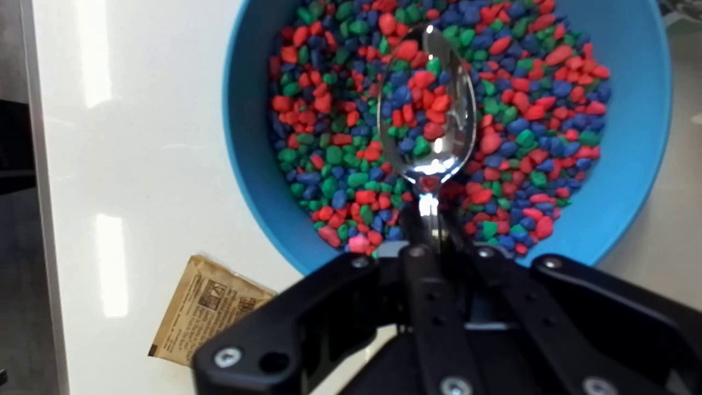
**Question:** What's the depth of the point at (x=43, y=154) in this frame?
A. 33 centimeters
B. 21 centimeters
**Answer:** B

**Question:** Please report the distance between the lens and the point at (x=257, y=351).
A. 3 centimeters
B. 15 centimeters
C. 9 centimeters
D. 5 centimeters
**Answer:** C

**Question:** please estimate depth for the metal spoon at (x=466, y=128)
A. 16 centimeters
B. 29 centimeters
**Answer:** A

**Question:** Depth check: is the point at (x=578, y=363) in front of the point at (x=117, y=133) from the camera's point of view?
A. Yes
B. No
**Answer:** A

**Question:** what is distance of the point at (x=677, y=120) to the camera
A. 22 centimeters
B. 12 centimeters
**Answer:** A

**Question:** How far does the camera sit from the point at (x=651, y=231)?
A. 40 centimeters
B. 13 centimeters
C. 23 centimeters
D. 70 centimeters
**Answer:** C

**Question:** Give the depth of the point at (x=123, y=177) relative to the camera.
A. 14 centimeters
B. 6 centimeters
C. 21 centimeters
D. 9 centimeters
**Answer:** C

